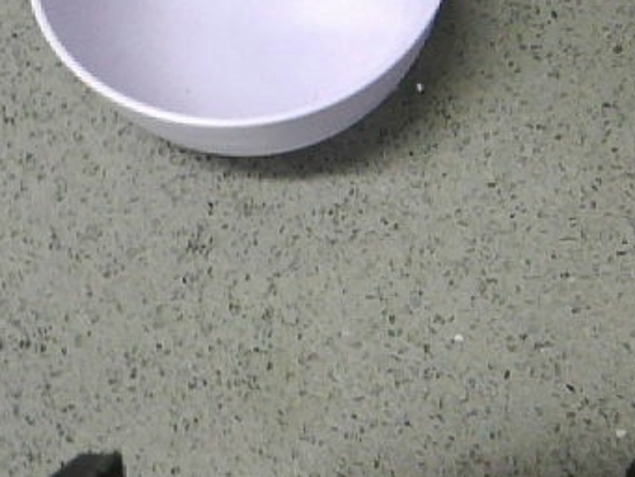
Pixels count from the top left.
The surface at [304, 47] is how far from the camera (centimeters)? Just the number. 34.1
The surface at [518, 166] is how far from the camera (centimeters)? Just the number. 32.1
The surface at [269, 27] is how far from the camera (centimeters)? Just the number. 34.6
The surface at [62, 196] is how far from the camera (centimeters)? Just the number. 33.3
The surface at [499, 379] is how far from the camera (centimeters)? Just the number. 28.9
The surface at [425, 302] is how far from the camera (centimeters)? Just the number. 30.3
